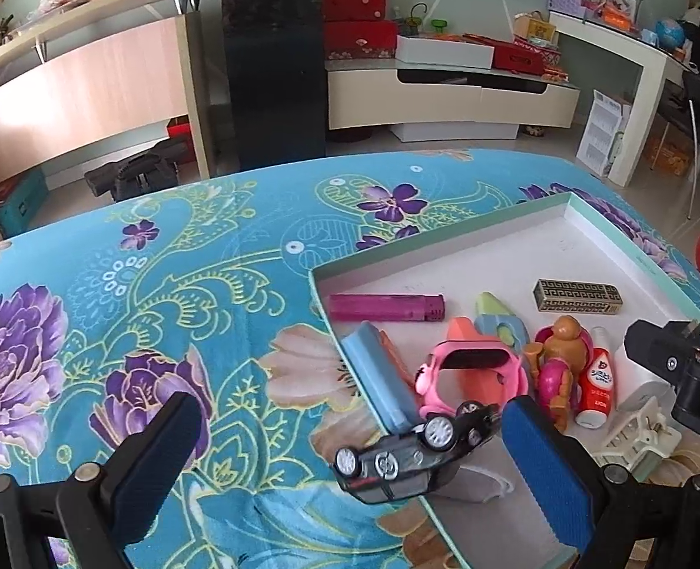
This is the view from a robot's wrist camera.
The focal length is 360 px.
Query: Is the surface at (404, 278) more distant from the camera than 6 in? Write 1 for yes and 0 for no.
Result: 1
Query: What distance separates the surface at (540, 523) from the camera, in inches? Reply in plain English.
Result: I'd say 5.8 in.
Query: For this image, determine the depth of the surface at (632, 431). [inches] Reply in plain English.
Result: 6.1 in from the camera.
Query: In terms of depth, which comes first from the camera: the surface at (345, 341) or the surface at (400, 563)? Reply in plain English.
Result: The surface at (400, 563).
Query: How much distance separates the camera from the surface at (284, 267), in inches? Reply in plain English.
Result: Roughly 11.1 in from the viewpoint.
Query: What depth would a depth sensor at the camera report for the surface at (98, 401), in inches? Reply in plain English.
Result: Maybe 7.7 in.
